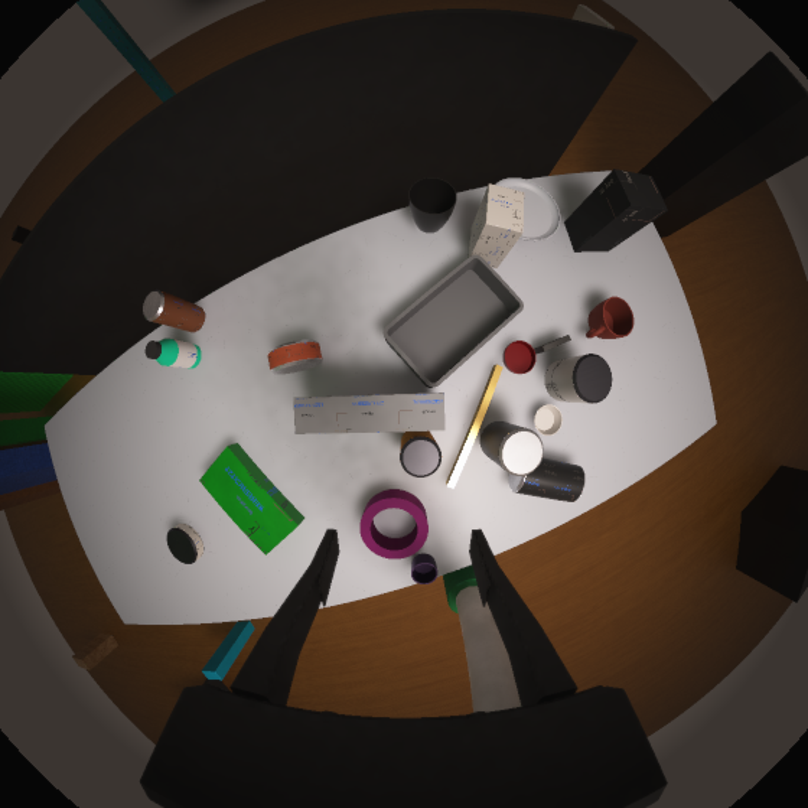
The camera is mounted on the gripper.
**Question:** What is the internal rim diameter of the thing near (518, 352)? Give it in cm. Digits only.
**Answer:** 5.4

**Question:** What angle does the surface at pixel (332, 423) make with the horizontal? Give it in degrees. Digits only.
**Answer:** 0

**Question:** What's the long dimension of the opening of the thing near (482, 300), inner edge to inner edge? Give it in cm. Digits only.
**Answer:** 18.9

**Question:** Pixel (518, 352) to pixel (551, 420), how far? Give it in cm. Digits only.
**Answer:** 13.2

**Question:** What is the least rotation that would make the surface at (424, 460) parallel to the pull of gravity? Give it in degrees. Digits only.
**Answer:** 90

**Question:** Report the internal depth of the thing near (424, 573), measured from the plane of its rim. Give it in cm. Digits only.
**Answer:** 3.3

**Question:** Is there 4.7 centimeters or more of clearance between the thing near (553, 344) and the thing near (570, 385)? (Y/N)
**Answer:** N

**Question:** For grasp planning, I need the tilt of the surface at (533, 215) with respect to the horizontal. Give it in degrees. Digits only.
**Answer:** 0

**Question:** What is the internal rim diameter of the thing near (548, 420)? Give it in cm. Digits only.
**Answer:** 5.1

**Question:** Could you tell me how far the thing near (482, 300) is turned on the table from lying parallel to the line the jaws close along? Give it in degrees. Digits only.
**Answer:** 42

